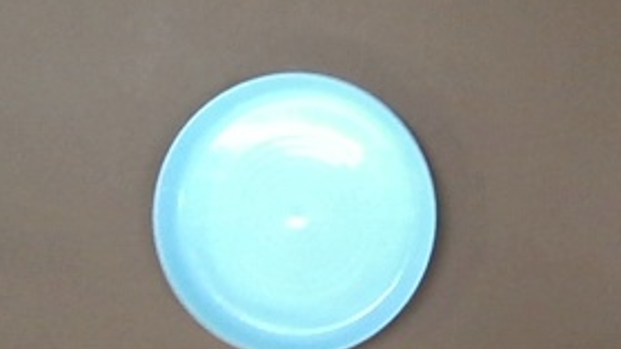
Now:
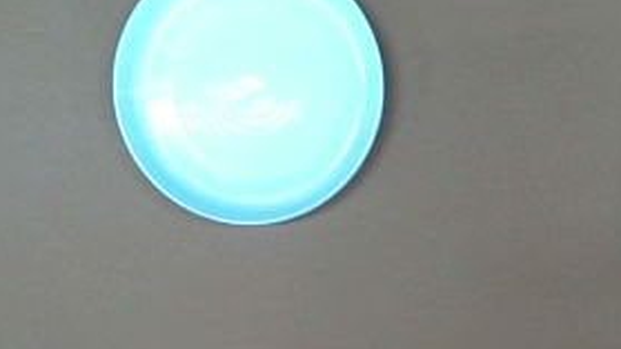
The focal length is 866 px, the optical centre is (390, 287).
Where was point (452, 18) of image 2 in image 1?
[516, 224]
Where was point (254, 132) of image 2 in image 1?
[280, 260]
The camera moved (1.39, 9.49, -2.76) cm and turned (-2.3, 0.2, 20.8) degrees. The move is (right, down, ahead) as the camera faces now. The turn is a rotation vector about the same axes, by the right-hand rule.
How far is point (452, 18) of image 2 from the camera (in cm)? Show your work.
Same point in image 1: (516, 224)
Lens distortion: small
Corrected for the turn = (516, 224) rotated by (2.3, -0.2, -20.8) degrees = (477, 149)
Shift in y = 149 - 18 = 131 px
Pixels from centre = 149 - 287 = -138 px
Depth = (focal length · move down - pixels from centre · move ahead) / shift = (866 · 9.49 - (-138) · (-2.76)) / 131 = (8218.34 - 380.88) / 131 = 7837.46 / 131 = 59.8 cm
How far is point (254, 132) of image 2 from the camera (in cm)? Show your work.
Same point in image 1: (280, 260)
Lens distortion: small
Corrected for the turn = (280, 260) rotated by (2.3, -0.2, -20.8) degrees = (268, 267)
Shift in y = 267 - 132 = 135 px
Pixels from centre = 267 - 287 = -20 px
Depth = (focal length · move down - pixels from centre · move ahead) / shift = (866 · 9.49 - (-20) · (-2.76)) / 135 = (8218.34 - 55.2) / 135 = 8163.14 / 135 = 60.5 cm
